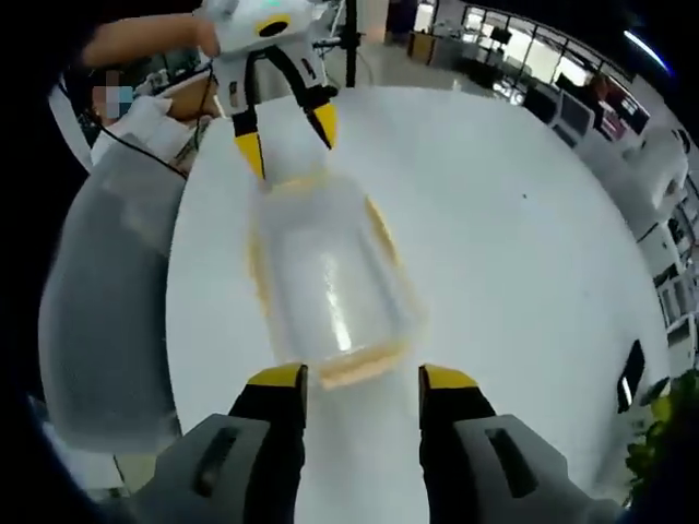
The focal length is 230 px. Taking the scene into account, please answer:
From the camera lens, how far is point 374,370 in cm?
20.3

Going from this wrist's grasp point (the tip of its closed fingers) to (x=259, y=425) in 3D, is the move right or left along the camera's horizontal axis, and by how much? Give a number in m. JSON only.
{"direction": "left", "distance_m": 0.042}

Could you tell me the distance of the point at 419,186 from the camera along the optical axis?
0.316 m

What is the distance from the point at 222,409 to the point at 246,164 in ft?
1.201

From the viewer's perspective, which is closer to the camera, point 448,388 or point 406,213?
point 448,388

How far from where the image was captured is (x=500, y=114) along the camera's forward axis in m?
0.522

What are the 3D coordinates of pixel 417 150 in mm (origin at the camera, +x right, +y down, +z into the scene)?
(103, -203, 361)

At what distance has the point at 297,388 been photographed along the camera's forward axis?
82 mm

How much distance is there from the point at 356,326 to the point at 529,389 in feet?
0.721

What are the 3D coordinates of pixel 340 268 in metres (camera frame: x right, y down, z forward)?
(-0.021, 0.002, 0.251)

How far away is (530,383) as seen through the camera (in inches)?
7.45

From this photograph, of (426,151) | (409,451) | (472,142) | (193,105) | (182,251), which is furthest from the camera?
(193,105)

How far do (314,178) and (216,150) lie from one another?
258mm

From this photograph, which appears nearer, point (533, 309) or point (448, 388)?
point (448, 388)

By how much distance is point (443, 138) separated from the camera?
390mm

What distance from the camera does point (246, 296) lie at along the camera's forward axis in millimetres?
232

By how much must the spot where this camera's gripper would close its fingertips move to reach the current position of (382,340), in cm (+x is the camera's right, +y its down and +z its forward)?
(1.2, 1.7, 8.9)

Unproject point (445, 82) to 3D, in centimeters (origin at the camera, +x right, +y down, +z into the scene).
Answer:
(140.2, -300.0, 270.3)

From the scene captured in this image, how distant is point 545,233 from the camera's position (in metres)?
0.293

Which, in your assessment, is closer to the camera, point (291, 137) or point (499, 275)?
point (499, 275)

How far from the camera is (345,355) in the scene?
0.209 m

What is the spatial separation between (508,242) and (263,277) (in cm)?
32.2

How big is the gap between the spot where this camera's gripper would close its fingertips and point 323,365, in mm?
97

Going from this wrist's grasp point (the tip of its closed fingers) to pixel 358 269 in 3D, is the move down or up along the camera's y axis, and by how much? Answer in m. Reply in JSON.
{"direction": "up", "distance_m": 0.052}

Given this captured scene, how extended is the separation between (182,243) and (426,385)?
0.343 metres

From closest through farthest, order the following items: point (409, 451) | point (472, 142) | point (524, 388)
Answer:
1. point (409, 451)
2. point (524, 388)
3. point (472, 142)

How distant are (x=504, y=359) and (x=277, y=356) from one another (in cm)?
24.1
